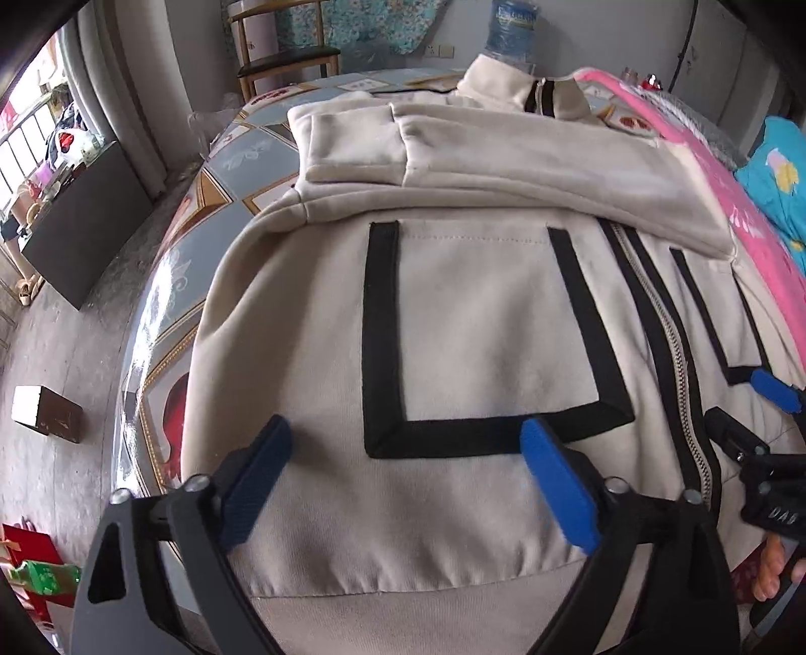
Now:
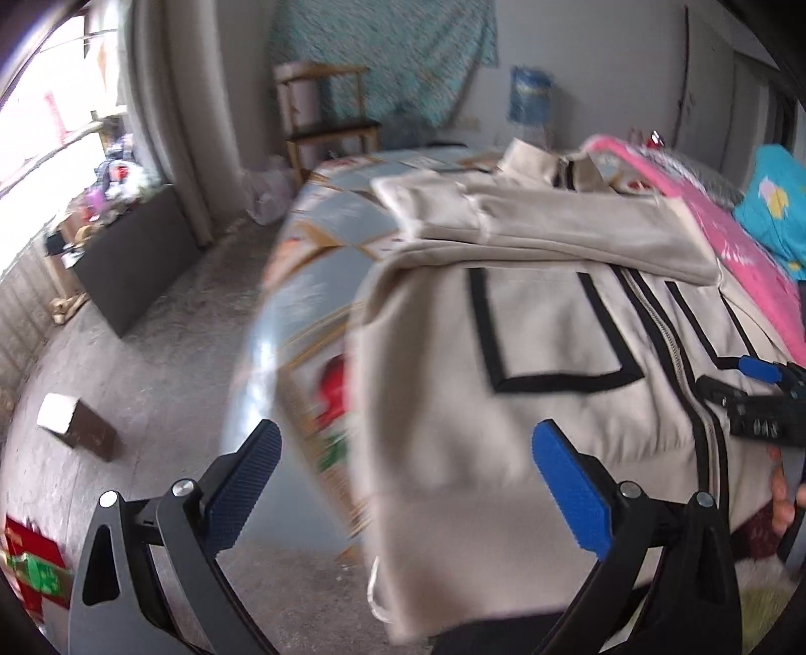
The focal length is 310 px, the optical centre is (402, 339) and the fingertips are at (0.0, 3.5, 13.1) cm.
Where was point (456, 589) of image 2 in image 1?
out of view
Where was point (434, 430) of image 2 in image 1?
[277, 513]
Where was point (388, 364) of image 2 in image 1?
[219, 404]
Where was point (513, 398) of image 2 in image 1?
[404, 464]
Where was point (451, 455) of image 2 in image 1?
[296, 554]
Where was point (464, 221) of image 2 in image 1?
[381, 153]
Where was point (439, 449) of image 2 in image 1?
[280, 544]
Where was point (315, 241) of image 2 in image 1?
[202, 198]
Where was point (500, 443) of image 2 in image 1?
[370, 539]
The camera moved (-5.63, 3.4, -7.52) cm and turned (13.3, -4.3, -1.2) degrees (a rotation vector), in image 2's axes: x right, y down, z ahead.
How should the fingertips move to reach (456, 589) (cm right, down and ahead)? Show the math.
In image 1: out of view, so can't triangulate
Estimated depth ≈ 10.3 cm
Right of the camera ≈ 2.4 cm
Down from the camera ≈ 11.1 cm
From the fingertips = (right, down, depth) − fingertips = (2.4, 11.1, 10.3) − (0.0, 3.5, 13.1) = (2.4, 7.6, -2.8) cm
Between the fingers? no
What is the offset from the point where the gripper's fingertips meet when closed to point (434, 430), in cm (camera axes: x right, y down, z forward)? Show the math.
In image 1: (277, 513)
Lens distortion: too large to triangulate
Estimated depth ≈ 15.3 cm
Right of the camera ≈ 1.6 cm
Down from the camera ≈ 4.7 cm
From the fingertips = (right, down, depth) − fingertips = (1.6, 4.7, 15.3) − (0.0, 3.5, 13.1) = (1.6, 1.2, 2.2) cm
Between the fingers? no
